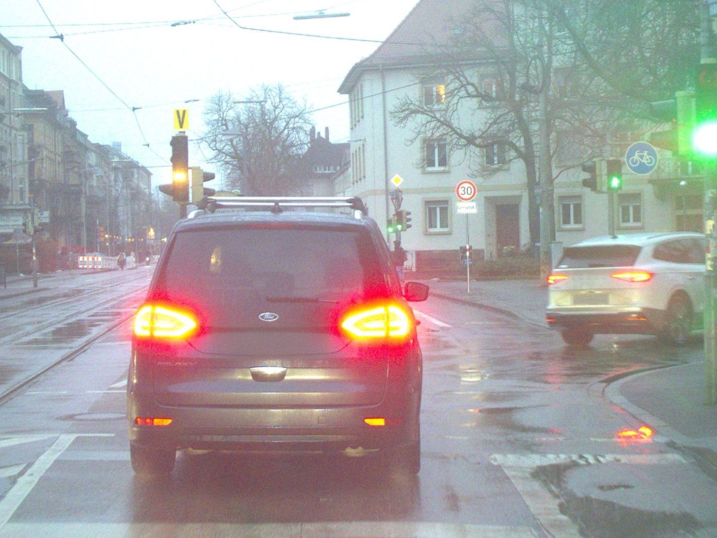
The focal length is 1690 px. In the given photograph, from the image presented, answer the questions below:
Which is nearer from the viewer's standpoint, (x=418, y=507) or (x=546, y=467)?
(x=418, y=507)

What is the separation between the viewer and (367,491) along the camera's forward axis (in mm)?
10030

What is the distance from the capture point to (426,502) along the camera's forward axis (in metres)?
9.75

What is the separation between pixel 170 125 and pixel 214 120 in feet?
2.40

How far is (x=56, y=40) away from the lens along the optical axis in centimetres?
2760

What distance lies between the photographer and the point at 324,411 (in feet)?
31.8

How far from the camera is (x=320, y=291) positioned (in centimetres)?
966

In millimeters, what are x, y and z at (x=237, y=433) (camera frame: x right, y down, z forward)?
(-688, 929, 9638)

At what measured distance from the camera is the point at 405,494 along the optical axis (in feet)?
32.2

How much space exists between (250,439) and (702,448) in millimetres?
4648

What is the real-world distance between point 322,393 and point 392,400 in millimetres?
411

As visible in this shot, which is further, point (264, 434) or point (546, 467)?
point (546, 467)

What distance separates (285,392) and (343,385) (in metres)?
0.33

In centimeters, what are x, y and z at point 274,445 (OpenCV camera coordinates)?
(-48, 100, 963)

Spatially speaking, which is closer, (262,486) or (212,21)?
(262,486)

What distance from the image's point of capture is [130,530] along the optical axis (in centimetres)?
912

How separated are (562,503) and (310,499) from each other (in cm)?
157

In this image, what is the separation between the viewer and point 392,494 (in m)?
9.77

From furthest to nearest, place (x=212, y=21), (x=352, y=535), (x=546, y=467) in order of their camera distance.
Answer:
(x=212, y=21) → (x=546, y=467) → (x=352, y=535)

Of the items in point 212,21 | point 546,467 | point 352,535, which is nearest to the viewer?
point 352,535

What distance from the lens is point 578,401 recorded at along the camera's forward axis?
16159 mm

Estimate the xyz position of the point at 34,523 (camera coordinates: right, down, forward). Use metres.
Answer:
(-1.80, 1.40, 9.39)

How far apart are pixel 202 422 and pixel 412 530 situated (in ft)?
4.60
